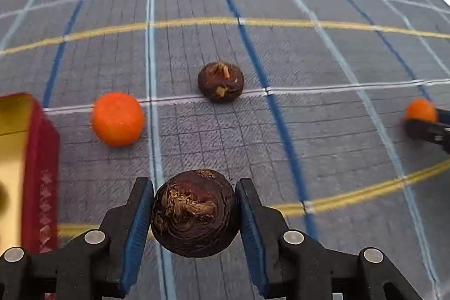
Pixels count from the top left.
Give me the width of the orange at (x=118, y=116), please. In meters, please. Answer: I'd say 0.040 meters.
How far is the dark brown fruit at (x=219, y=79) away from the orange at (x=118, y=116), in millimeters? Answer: Best guess: 87 millimeters.
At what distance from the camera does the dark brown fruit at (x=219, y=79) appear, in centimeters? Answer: It's 22.4 centimeters away.
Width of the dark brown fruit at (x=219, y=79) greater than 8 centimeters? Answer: no
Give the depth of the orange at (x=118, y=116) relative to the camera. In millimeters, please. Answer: Around 191 millimeters.
